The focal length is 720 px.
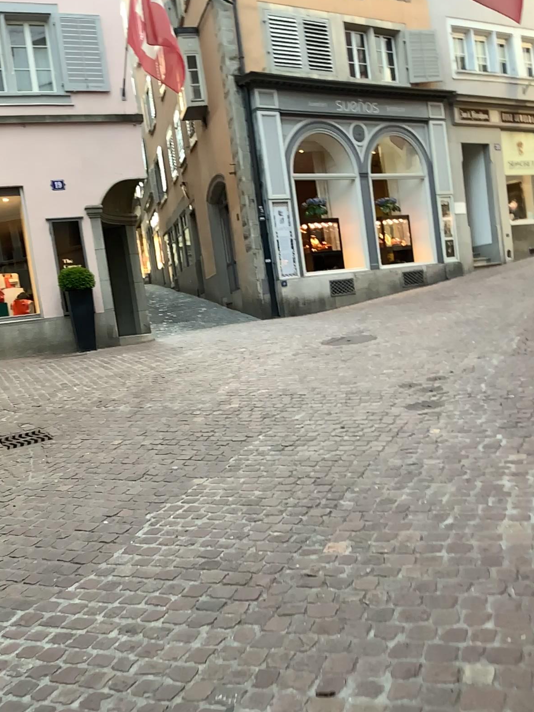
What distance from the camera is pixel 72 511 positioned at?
407cm

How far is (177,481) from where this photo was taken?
4.43m

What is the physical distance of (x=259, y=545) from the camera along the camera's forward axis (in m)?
3.25

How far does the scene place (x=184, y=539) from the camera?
136 inches

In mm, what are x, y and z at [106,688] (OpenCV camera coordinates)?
(-511, 1060, 2269)

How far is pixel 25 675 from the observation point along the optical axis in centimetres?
241

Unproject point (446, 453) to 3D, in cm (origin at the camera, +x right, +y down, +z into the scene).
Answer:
(104, 57, 421)

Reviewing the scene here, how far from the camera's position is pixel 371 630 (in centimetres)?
236

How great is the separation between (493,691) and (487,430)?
2788 millimetres

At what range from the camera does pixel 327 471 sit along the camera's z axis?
13.9 ft

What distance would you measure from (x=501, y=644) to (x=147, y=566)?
161 centimetres

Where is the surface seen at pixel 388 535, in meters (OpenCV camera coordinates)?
(0.53, 0.78, 3.13)

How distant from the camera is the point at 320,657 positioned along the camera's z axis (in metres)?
2.25

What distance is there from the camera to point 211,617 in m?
2.64
